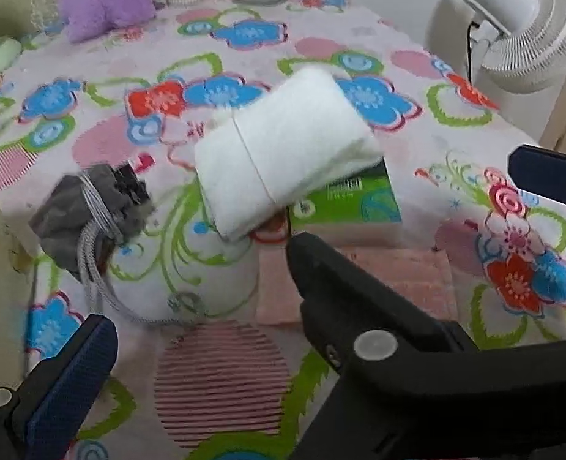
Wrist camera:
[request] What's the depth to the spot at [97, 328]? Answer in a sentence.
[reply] Relative to the camera, the spot at [97, 328] sits at a depth of 9.9 cm.
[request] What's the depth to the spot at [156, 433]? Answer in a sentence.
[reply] Relative to the camera, the spot at [156, 433] sits at a depth of 13.1 cm.
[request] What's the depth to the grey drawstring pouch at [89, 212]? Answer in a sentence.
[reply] Relative to the camera, the grey drawstring pouch at [89, 212] sits at a depth of 16.6 cm.
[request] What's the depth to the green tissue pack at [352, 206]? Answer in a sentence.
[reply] Relative to the camera, the green tissue pack at [352, 206] sits at a depth of 17.5 cm.
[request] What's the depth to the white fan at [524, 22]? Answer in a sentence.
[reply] Relative to the camera, the white fan at [524, 22] sits at a depth of 51.3 cm.
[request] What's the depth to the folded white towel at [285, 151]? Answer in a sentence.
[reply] Relative to the camera, the folded white towel at [285, 151] sits at a depth of 17.5 cm.
